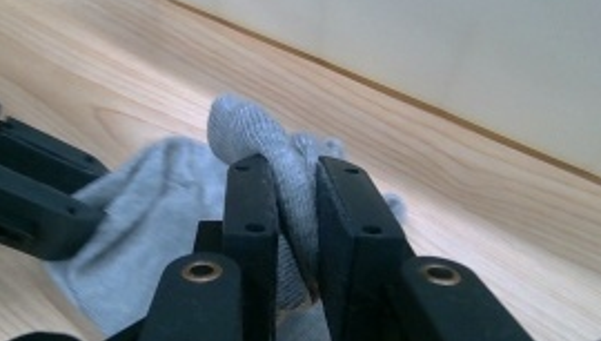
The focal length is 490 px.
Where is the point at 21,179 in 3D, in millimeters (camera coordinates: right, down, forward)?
(-83, 3, 136)

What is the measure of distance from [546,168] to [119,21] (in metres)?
0.205

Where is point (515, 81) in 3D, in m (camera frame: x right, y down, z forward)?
(0.074, -0.031, 0.177)

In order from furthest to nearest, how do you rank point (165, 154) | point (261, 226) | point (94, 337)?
point (165, 154) → point (94, 337) → point (261, 226)

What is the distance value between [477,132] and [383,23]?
0.059 meters

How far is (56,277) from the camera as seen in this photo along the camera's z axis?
0.147 metres

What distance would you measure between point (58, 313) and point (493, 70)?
168 mm

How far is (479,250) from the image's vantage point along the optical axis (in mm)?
171

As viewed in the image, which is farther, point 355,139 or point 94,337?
point 355,139

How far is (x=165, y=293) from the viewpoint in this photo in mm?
63

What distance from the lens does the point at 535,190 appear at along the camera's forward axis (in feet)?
0.617

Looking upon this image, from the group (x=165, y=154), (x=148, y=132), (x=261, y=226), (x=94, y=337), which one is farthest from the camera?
(x=148, y=132)

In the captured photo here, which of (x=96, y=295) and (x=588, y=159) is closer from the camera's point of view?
(x=96, y=295)

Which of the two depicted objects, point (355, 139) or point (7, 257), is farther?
point (355, 139)

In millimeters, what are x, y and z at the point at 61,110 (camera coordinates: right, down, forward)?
(-104, -26, 201)

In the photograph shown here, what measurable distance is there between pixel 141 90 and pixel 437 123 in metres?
0.128

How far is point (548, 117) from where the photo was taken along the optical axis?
0.180 m

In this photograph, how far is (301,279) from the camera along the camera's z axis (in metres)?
0.097

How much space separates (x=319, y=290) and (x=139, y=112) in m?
0.140

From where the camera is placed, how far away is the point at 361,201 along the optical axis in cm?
8.6

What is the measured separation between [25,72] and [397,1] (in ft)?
0.545

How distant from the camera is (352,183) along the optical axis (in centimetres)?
9.1

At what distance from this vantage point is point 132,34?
0.233m
